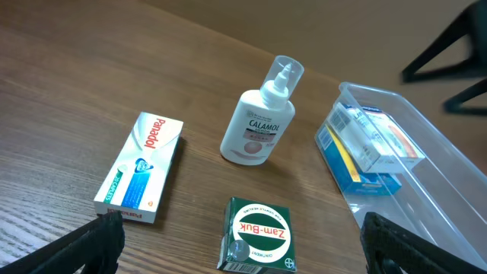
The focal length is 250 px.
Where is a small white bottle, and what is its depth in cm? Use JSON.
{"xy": [264, 113], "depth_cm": 25.1}
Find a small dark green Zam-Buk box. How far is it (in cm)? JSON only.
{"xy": [257, 246], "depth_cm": 21.7}
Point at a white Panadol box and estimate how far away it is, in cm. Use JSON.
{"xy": [129, 194], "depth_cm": 21.3}
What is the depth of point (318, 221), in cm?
29.0
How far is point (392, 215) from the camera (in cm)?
33.4
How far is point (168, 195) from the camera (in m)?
0.251
